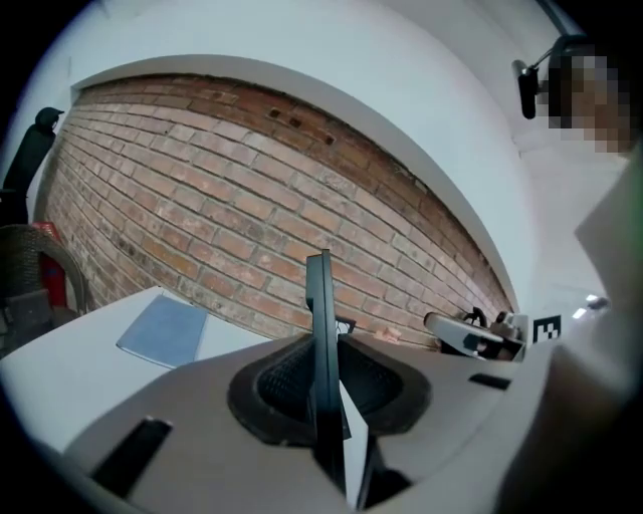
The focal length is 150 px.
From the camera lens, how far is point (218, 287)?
367 millimetres

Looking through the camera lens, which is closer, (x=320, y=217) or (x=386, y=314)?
(x=320, y=217)

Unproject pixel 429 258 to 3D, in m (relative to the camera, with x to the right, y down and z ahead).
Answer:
(0.414, 0.004, 0.517)

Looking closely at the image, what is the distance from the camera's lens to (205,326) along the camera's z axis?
31.9cm

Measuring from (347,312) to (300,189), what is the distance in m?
0.394

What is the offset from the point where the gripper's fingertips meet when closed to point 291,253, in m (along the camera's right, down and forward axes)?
(-0.092, -0.064, 0.296)

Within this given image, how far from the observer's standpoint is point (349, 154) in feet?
1.353

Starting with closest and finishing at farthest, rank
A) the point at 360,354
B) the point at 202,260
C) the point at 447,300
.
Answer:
1. the point at 360,354
2. the point at 202,260
3. the point at 447,300

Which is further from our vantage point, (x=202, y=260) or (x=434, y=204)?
(x=434, y=204)

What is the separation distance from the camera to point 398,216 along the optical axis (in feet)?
1.540

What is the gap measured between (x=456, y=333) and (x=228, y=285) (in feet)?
1.597

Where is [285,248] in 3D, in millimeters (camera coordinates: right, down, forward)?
(-100, -24, 401)

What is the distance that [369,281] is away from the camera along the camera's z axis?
0.465 m

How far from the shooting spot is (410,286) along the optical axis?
19.96 inches

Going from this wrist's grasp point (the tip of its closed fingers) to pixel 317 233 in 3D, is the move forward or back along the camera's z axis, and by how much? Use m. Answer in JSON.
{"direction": "forward", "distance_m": 0.307}

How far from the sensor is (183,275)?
33.9cm

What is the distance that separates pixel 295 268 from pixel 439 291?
1.981 ft

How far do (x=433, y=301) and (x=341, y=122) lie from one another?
76.4 centimetres

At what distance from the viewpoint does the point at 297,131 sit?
1.219 feet

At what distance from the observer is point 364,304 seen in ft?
1.539

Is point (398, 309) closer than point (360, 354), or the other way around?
point (360, 354)

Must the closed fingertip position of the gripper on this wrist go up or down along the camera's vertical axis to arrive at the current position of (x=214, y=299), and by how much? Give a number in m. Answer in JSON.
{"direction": "down", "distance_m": 0.066}

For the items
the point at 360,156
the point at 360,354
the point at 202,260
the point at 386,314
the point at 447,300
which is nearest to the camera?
the point at 360,354

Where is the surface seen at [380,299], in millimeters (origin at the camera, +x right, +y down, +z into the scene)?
(193, 143, 482)

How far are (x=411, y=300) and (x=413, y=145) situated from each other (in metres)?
0.518

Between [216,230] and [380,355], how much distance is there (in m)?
0.444

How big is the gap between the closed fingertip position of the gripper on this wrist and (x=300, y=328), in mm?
366
